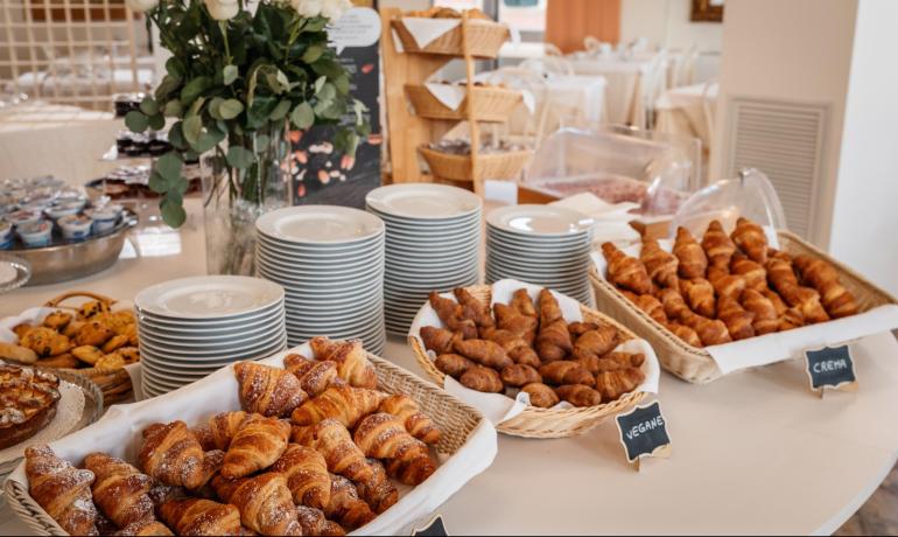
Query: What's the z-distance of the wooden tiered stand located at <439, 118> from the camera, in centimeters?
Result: 366.4 cm.
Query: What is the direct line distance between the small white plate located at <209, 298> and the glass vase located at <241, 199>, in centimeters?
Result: 38.0 cm.
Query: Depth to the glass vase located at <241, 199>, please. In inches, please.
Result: 89.4 in.
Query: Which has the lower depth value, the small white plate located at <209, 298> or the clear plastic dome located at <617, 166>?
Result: The small white plate.
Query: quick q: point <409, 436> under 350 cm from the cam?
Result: Yes.
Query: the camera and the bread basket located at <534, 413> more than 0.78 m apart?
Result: Yes.
